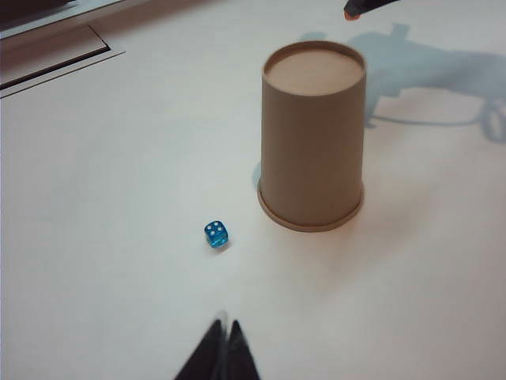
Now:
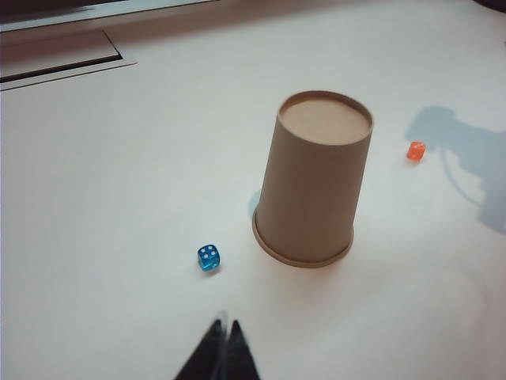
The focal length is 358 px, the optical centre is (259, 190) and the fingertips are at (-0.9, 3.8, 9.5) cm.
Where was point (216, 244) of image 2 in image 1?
[222, 219]
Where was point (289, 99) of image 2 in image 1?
[273, 55]
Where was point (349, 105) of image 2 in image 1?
[337, 52]
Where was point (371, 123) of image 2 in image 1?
[364, 66]
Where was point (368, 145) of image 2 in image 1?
[364, 89]
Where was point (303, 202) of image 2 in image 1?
[303, 162]
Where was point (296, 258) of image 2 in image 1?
[306, 223]
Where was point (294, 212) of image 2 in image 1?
[295, 174]
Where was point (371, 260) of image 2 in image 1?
[385, 214]
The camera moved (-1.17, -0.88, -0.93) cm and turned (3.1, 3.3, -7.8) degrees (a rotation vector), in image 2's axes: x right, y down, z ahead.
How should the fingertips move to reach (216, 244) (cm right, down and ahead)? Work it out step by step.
In image 1: (222, 219)
Lens distortion: small
With the camera's turn undone = (222, 219) rotated by (-3.1, -3.3, 7.8) degrees = (196, 232)
Disparity in x = 196 - 216 = -20 px
Pixels from centre = 196 - 259 = -63 px
Depth = (focal length * move right - pixels from centre * move ahead) / disparity = (358 * (-1.17) - (-63) * (-0.93)) / (-20) = (-418.86 - 58.59) / (-20) = -477.45 / (-20) = 23.9 cm
Right of the camera = (x - centre x) * depth / focal length = (216 - 259) * 23.9 / 358 = -2.9 cm
Down from the camera = (y - centre y) * depth / focal length = (244 - 190) * 23.9 / 358 = 3.6 cm
From the fingertips = (right, down, depth) - fingertips = (-2.9, 3.6, 23.9) - (-0.9, 3.8, 9.5) = (-2.0, -0.2, 14.4) cm
If I closed now, would that point be between the fingertips? no
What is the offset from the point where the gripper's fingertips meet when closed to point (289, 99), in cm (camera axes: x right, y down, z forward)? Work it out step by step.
In image 1: (273, 55)
Lens distortion: small
With the camera's turn undone = (273, 55) rotated by (-3.1, -3.3, 7.8) degrees = (269, 79)
Disparity in x = 269 - 289 = -20 px
Pixels from centre = 269 - 259 = 10 px
Depth = (focal length * move right - pixels from centre * move ahead) / disparity = (358 * (-1.17) - 10 * (-0.93)) / (-20) = (-418.86 - (-9.3)) / (-20) = -409.56 / (-20) = 20.5 cm
Right of the camera = (x - centre x) * depth / focal length = (289 - 259) * 20.5 / 358 = 1.7 cm
Down from the camera = (y - centre y) * depth / focal length = (99 - 190) * 20.5 / 358 = -5.2 cm
From the fingertips = (right, down, depth) - fingertips = (1.7, -5.2, 20.5) - (-0.9, 3.8, 9.5) = (2.6, -9.0, 11.0) cm
If I closed now, would that point be between the fingertips? no
